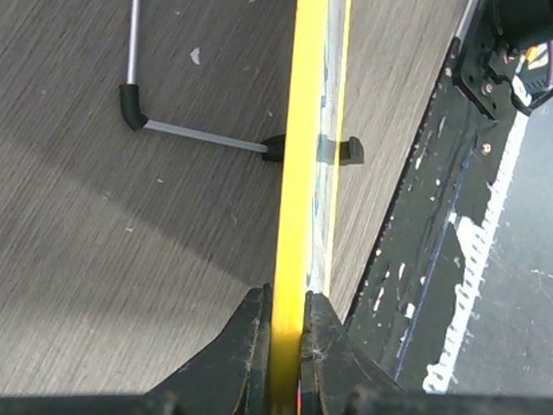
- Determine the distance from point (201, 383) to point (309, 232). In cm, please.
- 4.7 centimeters.
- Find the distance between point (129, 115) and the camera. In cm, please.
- 33.2 centimeters.
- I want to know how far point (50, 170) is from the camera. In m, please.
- 0.306 meters.
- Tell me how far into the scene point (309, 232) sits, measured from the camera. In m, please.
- 0.122 meters.
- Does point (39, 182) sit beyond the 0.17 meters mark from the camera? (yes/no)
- Yes.
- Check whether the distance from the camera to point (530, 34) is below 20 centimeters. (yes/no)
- No.
